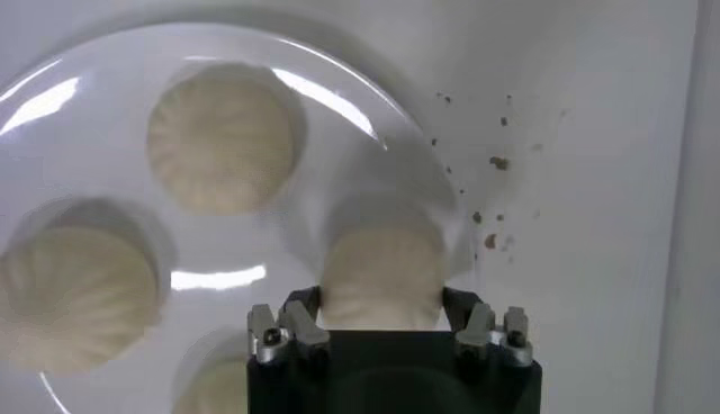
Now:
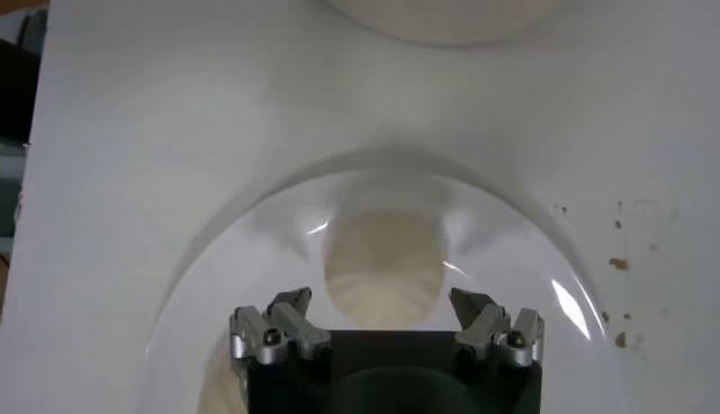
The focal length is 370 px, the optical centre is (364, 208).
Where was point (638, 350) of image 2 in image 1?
[507, 251]
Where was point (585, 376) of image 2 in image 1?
[446, 274]
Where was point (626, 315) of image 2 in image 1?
[499, 216]
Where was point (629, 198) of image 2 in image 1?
[517, 92]
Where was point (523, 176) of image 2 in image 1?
[404, 57]
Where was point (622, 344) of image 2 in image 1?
[492, 245]
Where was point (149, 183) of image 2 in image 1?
out of view
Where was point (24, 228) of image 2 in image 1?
out of view
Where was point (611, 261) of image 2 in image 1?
[490, 160]
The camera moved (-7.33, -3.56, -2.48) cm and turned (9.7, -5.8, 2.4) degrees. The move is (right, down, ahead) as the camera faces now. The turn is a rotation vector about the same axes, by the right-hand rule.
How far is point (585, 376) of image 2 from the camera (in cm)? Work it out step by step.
In image 1: (446, 274)
Lens distortion: small
With the camera's turn undone = (446, 274) rotated by (-9.7, 5.8, -2.4) degrees = (496, 340)
Shift in x = 496 − 585 = -89 px
Pixels from centre = 496 − 364 = 132 px
Depth = (focal length × move right − pixels from centre × move ahead) / shift = (370 × (-7.33) − 132 × (-2.48)) / (-89) = (-2712.1 − (-327.36)) / (-89) = -2384.74 / (-89) = 26.8 cm
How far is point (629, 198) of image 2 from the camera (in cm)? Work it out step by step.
In image 1: (517, 92)
Lens distortion: small
With the camera's turn undone = (517, 92) rotated by (-9.7, 5.8, -2.4) degrees = (552, 147)
Shift in x = 552 − 629 = -77 px
Pixels from centre = 552 − 364 = 188 px
Depth = (focal length × move right − pixels from centre × move ahead) / shift = (370 × (-7.33) − 188 × (-2.48)) / (-77) = (-2712.1 − (-466.24)) / (-77) = -2245.86 / (-77) = 29.2 cm
